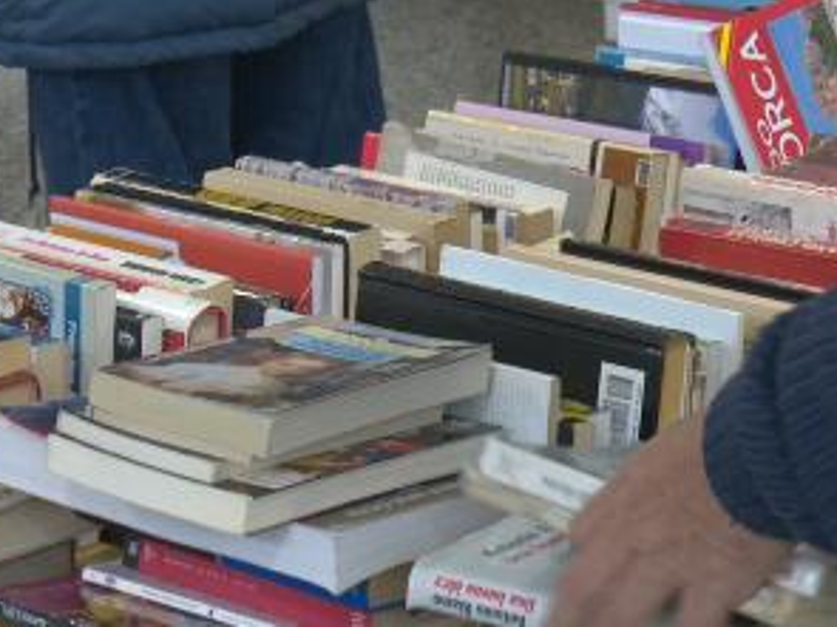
**Question:** How much is the distance from the black book at (x=546, y=344) to the white book at (x=279, y=548)? Answer in a sentence.
**Answer:** The white book at (x=279, y=548) lies at a distance from the black book at (x=546, y=344) of about 0.6 feet.

**Question:** Q: distance between the travel guidebook at (x=290, y=387) and the book with red cover at (x=211, y=251)? Answer in a sentence.
**Answer:** Going straight from the travel guidebook at (x=290, y=387) to the book with red cover at (x=211, y=251) covers 0.9 feet.

**Question:** farther from camera: the book with illustrated cover at (x=276, y=483) than the surface at (x=134, y=239)? (yes/no)
**Answer:** No

**Question:** Of the two, the white book at (x=279, y=548) and the book with red cover at (x=211, y=251), which is closest to the camera? Answer in a sentence.
**Answer:** Of the white book at (x=279, y=548) and the book with red cover at (x=211, y=251), the camera is closer to the white book.

**Question:** How far does the black book at (x=546, y=344) lie from the point of view of this shot? Answer in a sentence.
**Answer:** The black book at (x=546, y=344) lies at roughly 5.6 feet from the camera.

**Question:** What's farther from the viewpoint: the surface at (x=818, y=492) or the surface at (x=356, y=341)? Answer in a sentence.
**Answer:** Of the pair the surface at (x=818, y=492) and the surface at (x=356, y=341), the one farther out is the surface at (x=356, y=341).

**Question:** Tell me how far into the scene the surface at (x=614, y=316) sits, measured from the camera. Answer in a sentence.
**Answer:** The surface at (x=614, y=316) appears at a camera distance of 5.7 feet.

**Question:** From where this photo was taken, how far away is the travel guidebook at (x=290, y=387)? Answer in a sentence.
**Answer:** The estimated depth of the travel guidebook at (x=290, y=387) from the camera is 5.3 feet.

